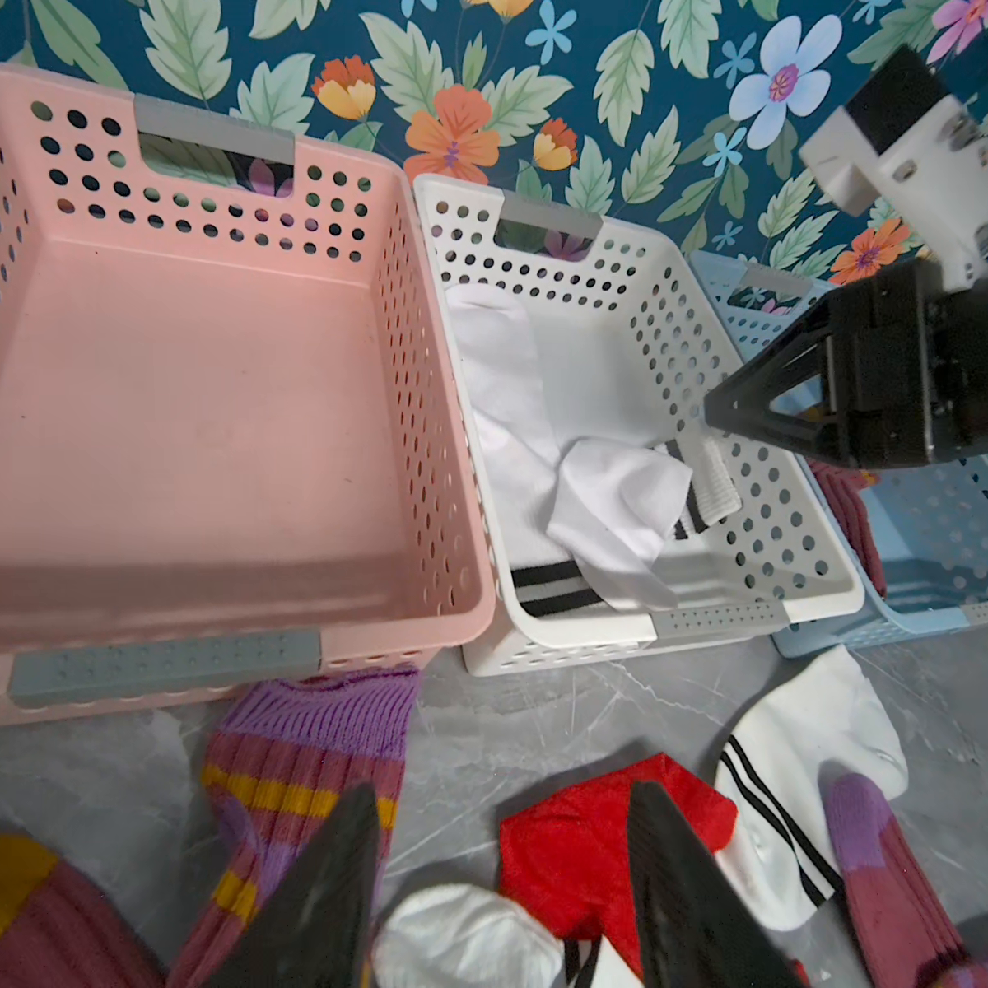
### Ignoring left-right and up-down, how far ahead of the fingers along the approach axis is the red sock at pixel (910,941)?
Around 0.092 m to go.

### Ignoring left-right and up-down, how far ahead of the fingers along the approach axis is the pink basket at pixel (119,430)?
Around 0.198 m to go.

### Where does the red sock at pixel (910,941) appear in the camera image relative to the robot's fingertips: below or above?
The red sock at pixel (910,941) appears below the robot's fingertips in the camera image.

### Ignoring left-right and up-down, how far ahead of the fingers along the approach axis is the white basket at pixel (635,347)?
Around 0.403 m to go.

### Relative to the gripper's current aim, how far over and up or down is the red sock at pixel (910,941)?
The offset is 0.203 m right and 0.227 m down.

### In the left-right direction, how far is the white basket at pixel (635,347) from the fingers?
Probably 0.102 m right.

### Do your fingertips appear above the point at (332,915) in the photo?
Yes.

